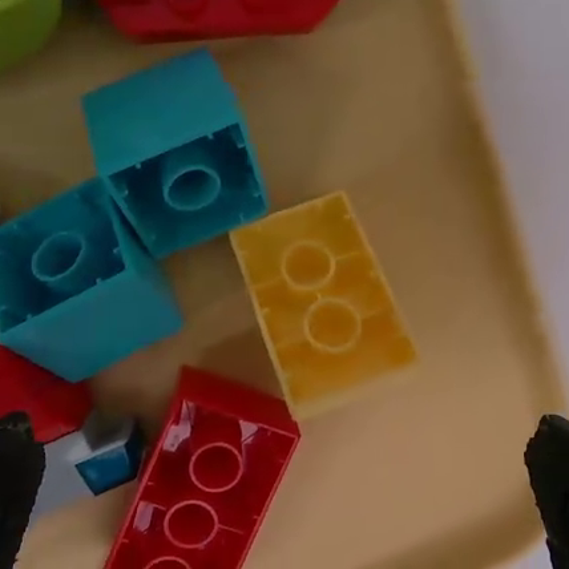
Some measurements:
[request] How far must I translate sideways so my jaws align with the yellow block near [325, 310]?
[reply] 10mm right
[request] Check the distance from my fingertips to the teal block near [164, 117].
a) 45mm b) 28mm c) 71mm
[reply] c) 71mm
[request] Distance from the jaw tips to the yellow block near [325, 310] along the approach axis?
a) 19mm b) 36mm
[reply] b) 36mm
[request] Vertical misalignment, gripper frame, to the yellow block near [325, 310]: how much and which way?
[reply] 6mm up
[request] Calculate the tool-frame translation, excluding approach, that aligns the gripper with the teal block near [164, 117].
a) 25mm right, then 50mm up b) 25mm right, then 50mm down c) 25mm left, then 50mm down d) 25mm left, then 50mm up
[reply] d) 25mm left, then 50mm up
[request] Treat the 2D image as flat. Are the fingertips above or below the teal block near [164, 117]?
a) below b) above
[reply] a) below
